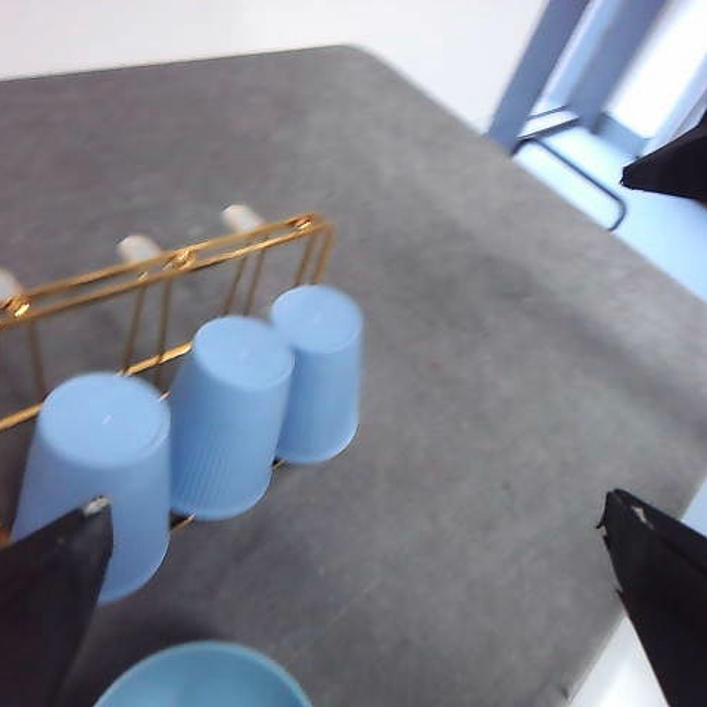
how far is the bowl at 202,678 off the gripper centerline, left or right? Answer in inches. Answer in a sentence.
Centering the tool tip on the bowl at 202,678 calls for a sideways translation of 3.4in left.

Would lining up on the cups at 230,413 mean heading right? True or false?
false

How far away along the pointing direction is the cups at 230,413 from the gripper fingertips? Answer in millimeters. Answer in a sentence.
The along-axis distance from the fingertips to the cups at 230,413 works out to 223mm.

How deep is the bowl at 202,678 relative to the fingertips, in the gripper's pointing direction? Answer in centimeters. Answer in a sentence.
Along the tool axis, the bowl at 202,678 sits beyond the tool tip by 17.2cm.

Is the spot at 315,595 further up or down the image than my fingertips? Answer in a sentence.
In the image, the spot at 315,595 appears further down.

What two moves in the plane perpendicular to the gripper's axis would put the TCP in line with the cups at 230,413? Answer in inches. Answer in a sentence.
In gripper coordinates, pointing the fingers straight at the cups at 230,413 calls for a shift of 2.8in left and 3.4in down.

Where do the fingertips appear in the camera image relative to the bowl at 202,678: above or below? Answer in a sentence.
In the camera image, the fingertips are above the bowl at 202,678.

